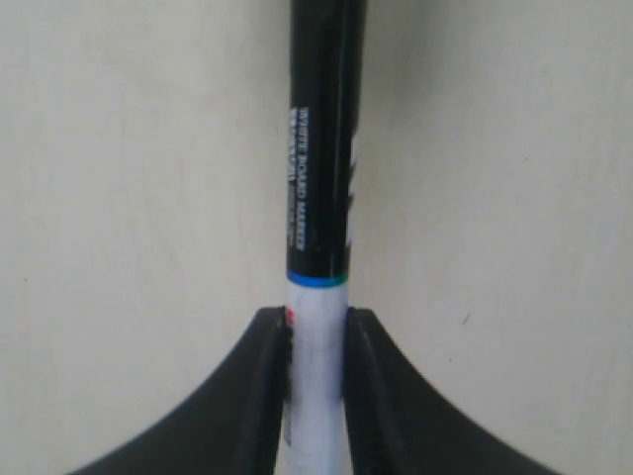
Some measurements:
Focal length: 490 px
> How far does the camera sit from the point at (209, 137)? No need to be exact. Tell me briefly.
Roughly 0.15 metres.
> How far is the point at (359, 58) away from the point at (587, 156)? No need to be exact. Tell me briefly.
Roughly 0.09 metres.
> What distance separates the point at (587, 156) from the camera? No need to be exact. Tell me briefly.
Estimated at 0.14 metres.
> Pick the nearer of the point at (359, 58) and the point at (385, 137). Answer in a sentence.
The closer one is the point at (359, 58).
